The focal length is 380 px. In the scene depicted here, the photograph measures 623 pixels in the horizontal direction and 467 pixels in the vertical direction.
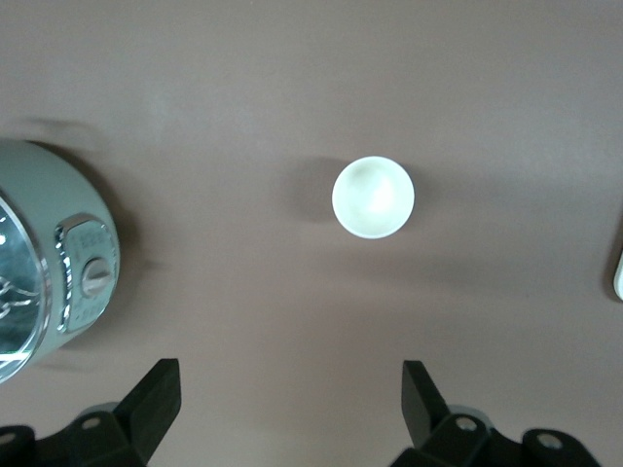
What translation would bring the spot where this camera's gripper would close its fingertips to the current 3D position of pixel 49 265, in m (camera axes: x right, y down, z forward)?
(-0.225, -0.038, 0.168)

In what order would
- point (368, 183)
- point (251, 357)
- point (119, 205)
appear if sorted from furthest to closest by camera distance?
point (251, 357), point (119, 205), point (368, 183)

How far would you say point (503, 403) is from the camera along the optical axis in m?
0.491

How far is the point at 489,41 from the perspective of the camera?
0.396 meters

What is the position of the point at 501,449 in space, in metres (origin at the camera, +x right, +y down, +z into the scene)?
(0.050, 0.057, 0.101)

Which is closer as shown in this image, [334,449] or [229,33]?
[229,33]

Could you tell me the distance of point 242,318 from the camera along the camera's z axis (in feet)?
1.569

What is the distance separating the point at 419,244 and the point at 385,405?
22.1 centimetres

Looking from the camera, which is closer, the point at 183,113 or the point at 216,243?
the point at 183,113

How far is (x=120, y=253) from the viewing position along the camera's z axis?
46.5 cm

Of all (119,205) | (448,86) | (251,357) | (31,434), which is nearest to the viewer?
(31,434)

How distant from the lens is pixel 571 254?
17.47 inches

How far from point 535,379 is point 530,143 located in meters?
0.299

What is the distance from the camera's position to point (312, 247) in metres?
0.454

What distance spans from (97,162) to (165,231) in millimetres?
111

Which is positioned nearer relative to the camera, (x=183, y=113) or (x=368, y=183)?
(x=368, y=183)

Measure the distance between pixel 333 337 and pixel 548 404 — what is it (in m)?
0.297

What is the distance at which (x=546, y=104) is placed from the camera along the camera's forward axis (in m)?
0.408

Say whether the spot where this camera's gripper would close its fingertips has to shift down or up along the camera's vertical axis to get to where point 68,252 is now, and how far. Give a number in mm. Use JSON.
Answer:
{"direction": "up", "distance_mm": 48}

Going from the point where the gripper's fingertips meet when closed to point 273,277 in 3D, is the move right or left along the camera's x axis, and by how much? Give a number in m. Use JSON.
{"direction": "left", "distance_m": 0.041}

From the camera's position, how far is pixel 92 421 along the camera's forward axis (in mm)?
105

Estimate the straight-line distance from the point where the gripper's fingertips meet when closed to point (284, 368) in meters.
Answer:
0.346

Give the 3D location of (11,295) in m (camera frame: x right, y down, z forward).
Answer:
(-0.338, 0.064, 0.416)

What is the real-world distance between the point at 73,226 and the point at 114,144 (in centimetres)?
12.0

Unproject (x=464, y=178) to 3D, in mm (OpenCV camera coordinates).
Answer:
(171, -68, 430)

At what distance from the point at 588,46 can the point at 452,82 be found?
0.469 feet

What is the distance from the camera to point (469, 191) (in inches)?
17.02
